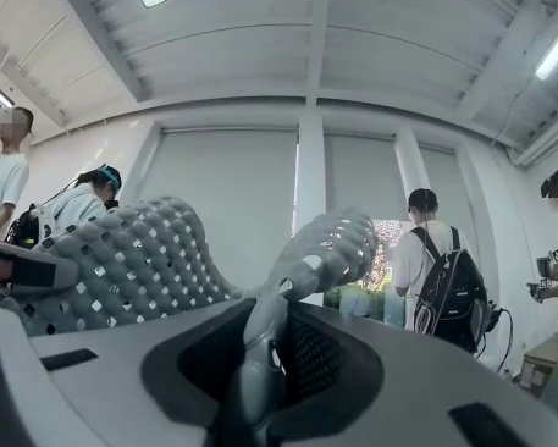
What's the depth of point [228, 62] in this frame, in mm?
1240

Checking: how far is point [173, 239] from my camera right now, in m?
0.241

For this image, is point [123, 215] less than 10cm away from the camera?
No.

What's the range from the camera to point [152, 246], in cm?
21.3

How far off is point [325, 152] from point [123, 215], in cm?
163.9

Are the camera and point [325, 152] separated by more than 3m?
No.

